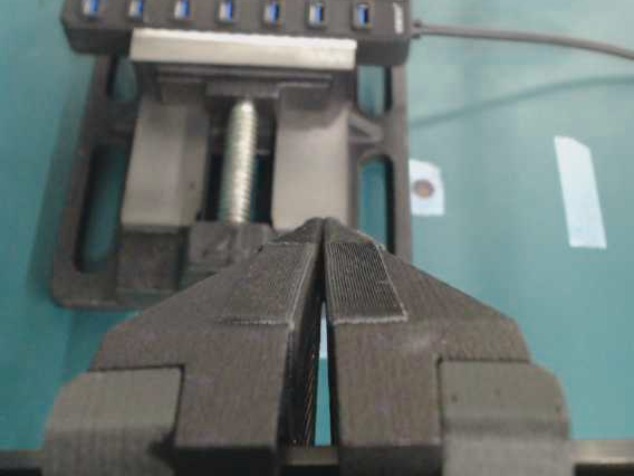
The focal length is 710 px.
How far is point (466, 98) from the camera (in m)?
0.369
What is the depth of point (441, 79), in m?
0.374
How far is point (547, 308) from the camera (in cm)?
31.8
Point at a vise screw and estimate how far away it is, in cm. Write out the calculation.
Position in the image: (240, 163)
Edges: (224, 159), (254, 162)
Size in the image = √((254 − 224)² + (162 − 159)²) = 30 px
Actual size ≈ 1.2 cm
Distance from the camera = focal length × actual size ÷ size in the image = 710 × 1.2 ÷ 30 = 28.4 cm
